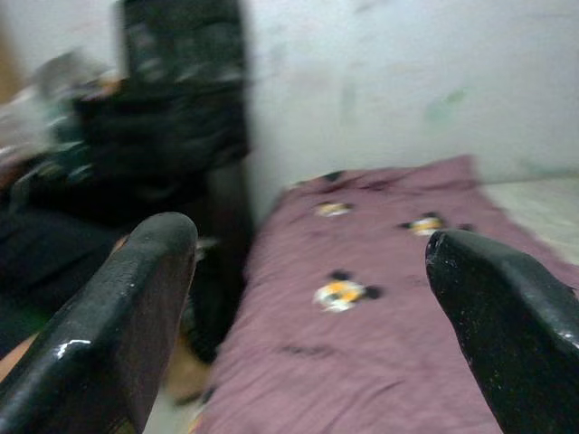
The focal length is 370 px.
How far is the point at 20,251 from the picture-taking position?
0.756 meters

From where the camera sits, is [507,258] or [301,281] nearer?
[507,258]

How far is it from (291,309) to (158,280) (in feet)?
2.328

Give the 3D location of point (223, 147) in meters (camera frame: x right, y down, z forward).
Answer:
(-0.185, -0.186, 0.990)

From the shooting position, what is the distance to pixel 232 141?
39.74 inches

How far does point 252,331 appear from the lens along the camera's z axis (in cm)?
71.7

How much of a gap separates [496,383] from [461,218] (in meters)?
1.028

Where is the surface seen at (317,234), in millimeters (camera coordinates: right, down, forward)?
(71, 50, 1033)

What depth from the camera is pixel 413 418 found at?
1.637 ft

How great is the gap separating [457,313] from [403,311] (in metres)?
0.662

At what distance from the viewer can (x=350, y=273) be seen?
2.771 feet

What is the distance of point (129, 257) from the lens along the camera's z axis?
7.1 cm

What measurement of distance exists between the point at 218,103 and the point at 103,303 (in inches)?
37.16

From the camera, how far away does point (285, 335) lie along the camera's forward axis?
0.690 meters

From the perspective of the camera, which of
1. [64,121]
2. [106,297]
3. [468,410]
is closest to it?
[106,297]

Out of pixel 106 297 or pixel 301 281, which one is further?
pixel 301 281

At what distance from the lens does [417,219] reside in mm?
1032

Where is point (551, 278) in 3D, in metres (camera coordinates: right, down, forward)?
(0.048, 0.011, 0.067)

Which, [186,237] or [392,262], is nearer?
[186,237]

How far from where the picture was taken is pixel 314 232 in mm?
1046

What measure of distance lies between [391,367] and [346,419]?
11.7cm

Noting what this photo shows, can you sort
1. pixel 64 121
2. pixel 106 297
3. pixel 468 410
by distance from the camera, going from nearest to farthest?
pixel 106 297
pixel 468 410
pixel 64 121
